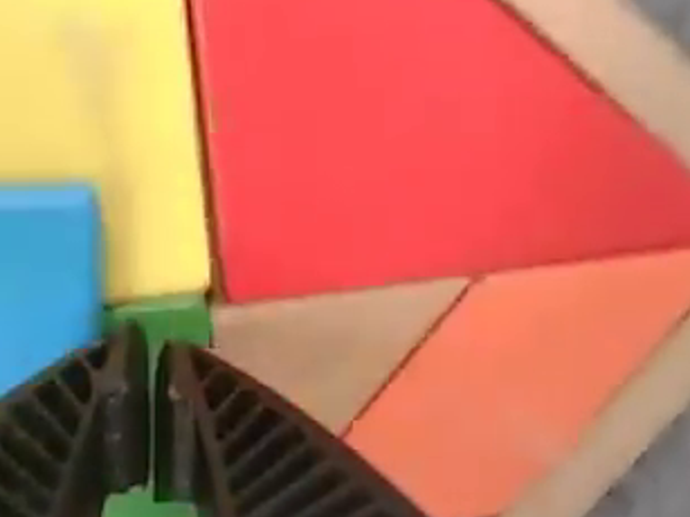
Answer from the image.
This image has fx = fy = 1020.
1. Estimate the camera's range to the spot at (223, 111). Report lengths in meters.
Its depth is about 0.131 meters.
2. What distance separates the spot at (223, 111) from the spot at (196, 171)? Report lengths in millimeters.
9 millimeters
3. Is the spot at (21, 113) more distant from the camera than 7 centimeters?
Yes.
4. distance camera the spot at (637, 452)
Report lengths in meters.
I'd say 0.160 meters.
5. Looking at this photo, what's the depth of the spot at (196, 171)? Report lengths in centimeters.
It's 13.3 centimeters away.
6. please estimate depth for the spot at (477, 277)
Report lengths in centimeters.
About 14.5 centimeters from the camera.
